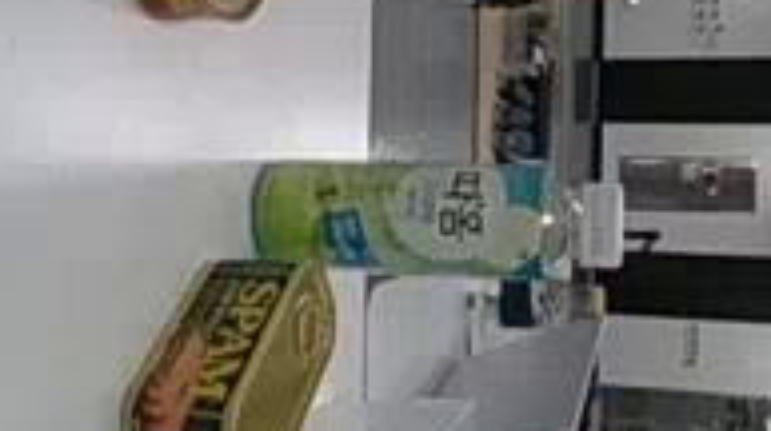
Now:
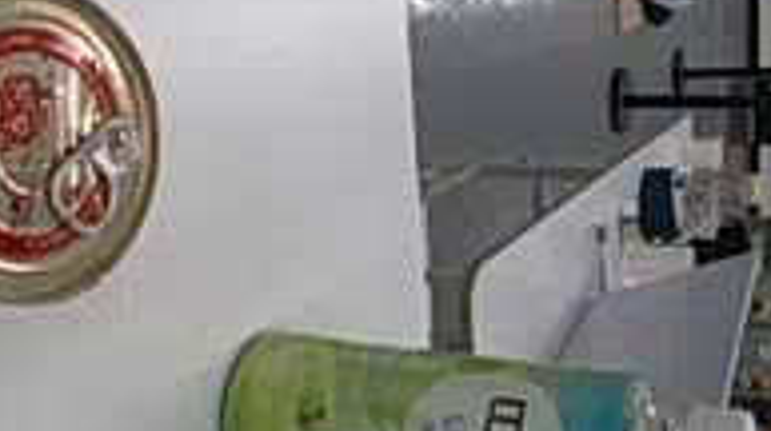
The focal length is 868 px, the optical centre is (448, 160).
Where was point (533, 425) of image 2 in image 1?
[486, 183]
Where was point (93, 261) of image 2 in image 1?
[236, 8]
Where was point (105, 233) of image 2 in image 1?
out of view
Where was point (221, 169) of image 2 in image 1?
[268, 34]
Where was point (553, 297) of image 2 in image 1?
[428, 344]
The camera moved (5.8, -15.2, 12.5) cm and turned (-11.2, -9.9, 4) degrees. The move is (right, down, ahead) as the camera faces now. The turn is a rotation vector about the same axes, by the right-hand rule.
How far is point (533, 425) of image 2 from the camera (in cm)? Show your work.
Match in image 1: (486, 183)
Lens distortion: small
Without the rotation = (486, 183) rotated by (11.2, 9.9, -4) degrees = (636, 2)
Shift in y = 2 - 425 = -423 px
Pixels from centre = 2 - 160 = -158 px
Depth = (focal length * move down - pixels from centre * move ahead) / shift = (868 * (-15.2) - (-158) * 12.5) / (-423) = (-13193.6 - (-1975)) / (-423) = -11218.6 / (-423) = 26.5 cm
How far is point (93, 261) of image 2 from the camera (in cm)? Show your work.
Match in image 1: (236, 8)
Lens distortion: small
Without the rotation = (236, 8) rotated by (11.2, 9.9, -4) degrees = (367, -158)
Shift in y = -158 - 261 = -419 px
Pixels from centre = -158 - 160 = -318 px
Depth = (focal length * move down - pixels from centre * move ahead) / shift = (868 * (-15.2) - (-318) * 12.5) / (-419) = (-13193.6 - (-3975)) / (-419) = -9218.6 / (-419) = 22.0 cm
